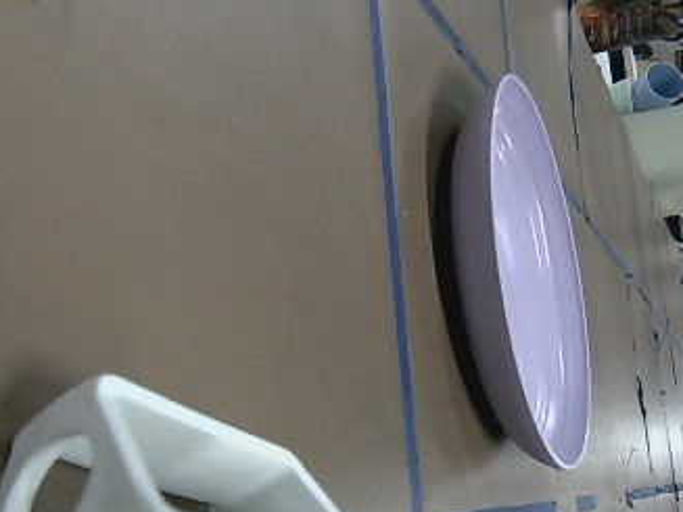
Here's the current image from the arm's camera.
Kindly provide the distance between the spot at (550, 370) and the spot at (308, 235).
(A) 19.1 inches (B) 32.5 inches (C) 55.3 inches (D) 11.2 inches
D
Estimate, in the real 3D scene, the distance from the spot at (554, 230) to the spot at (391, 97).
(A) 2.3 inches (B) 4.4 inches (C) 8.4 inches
C
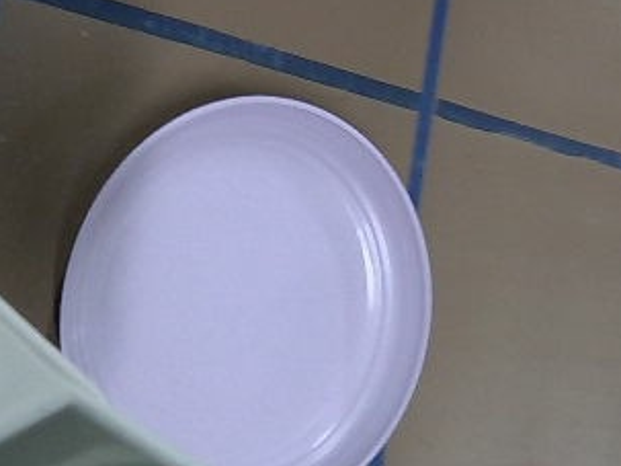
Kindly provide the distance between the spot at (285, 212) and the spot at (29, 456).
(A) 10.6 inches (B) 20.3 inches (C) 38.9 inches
A
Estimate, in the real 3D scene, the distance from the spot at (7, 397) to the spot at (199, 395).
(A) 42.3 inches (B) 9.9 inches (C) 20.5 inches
B
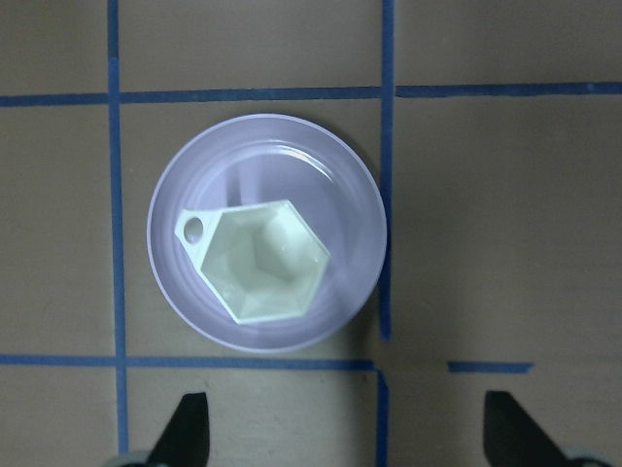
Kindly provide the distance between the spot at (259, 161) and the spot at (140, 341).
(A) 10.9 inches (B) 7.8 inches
B
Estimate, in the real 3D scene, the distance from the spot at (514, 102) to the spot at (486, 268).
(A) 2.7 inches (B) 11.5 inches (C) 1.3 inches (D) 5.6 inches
D
